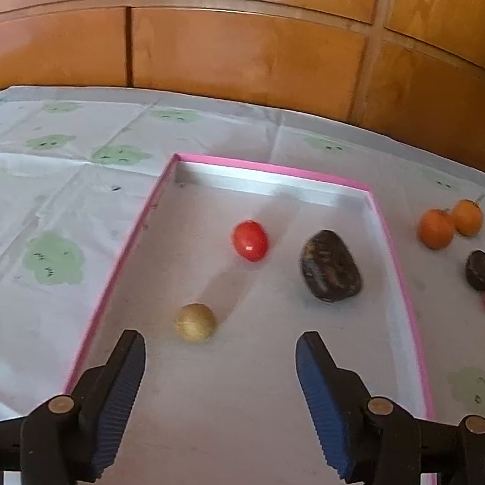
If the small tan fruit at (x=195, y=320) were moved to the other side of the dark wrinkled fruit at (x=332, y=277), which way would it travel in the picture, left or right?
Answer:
Right
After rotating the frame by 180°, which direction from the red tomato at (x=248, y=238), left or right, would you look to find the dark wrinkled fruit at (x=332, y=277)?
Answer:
Left
